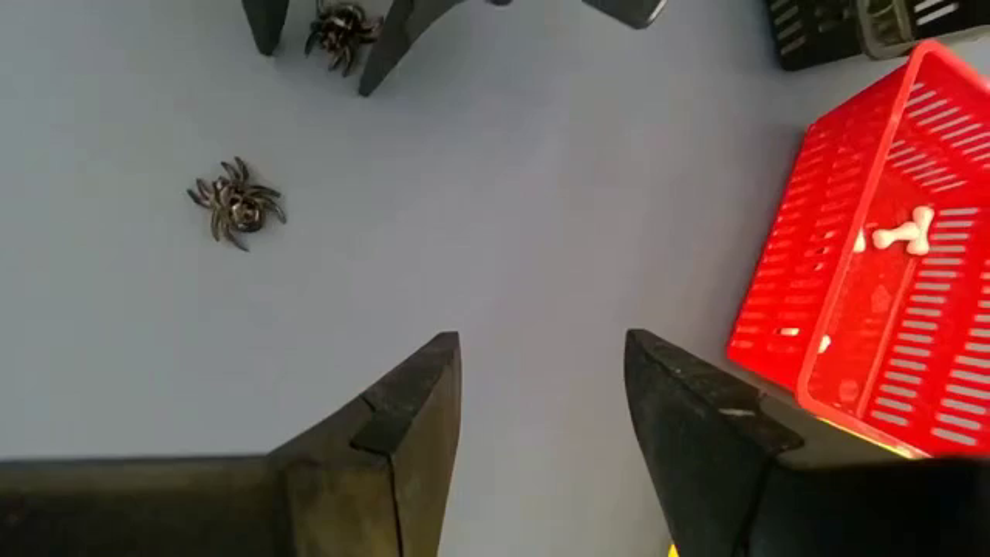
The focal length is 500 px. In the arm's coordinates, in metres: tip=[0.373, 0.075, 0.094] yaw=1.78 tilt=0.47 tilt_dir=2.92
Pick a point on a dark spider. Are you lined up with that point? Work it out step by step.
Dark spider: at (238, 200)
Where the gripper would land: (469, 337)
Error right in the picture ≈ -0.087 m
Error up in the picture ≈ 0.051 m
Picture right, in the arm's axes = (cos(yaw), sin(yaw)) = (cos(1.78), sin(1.78)) = (-0.208, 0.978)
Picture up, in the arm's axes = (-sin(yaw), cos(yaw)) = (-0.978, -0.208)
Move = error right · picture right + error up · picture up = -0.087 · (-0.208, 0.978) + 0.051 · (-0.978, -0.208) = (-0.032, -0.096) m
New position = tip + move = (0.373, 0.075) + (-0.032, -0.096) = (0.341, -0.021) m
Distance to move = √((-0.032)² + (-0.096)²) = 0.101 m
Lined up (within 0.02 m)? 0.101 ≥ 0.02, so no
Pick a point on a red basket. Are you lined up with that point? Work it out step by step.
Red basket: at (860, 330)
Where the gripper would land: (469, 337)
Error right in the picture ≈ 0.201 m
Error up in the picture ≈ 0.002 m
Picture right, in the arm's axes = (cos(yaw), sin(yaw)) = (cos(1.78), sin(1.78)) = (-0.208, 0.978)
Picture up, in the arm's axes = (-sin(yaw), cos(yaw)) = (-0.978, -0.208)
Move = error right · picture right + error up · picture up = 0.201 · (-0.208, 0.978) + 0.002 · (-0.978, -0.208) = (-0.044, 0.196) m
New position = tip + move = (0.373, 0.075) + (-0.044, 0.196) = (0.329, 0.271) m
Distance to move = √((-0.044)² + 0.196²) = 0.201 m
Lined up (within 0.02 m)? 0.201 ≥ 0.02, so no
